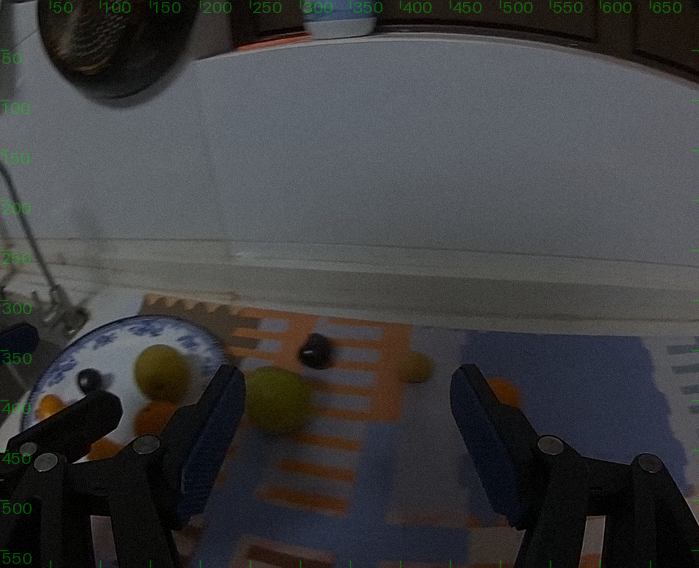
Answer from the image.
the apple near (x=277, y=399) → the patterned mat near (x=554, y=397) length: 0.21 m
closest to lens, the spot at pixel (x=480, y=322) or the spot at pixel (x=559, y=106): the spot at pixel (x=559, y=106)
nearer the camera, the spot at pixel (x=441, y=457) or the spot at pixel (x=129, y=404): the spot at pixel (x=441, y=457)
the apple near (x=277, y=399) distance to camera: 0.24 m
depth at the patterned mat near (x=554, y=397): 0.26 m
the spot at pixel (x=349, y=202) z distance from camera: 0.32 m
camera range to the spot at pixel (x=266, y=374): 0.25 m
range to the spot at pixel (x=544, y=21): 0.25 m
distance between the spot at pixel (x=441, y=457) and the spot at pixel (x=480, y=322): 0.14 m
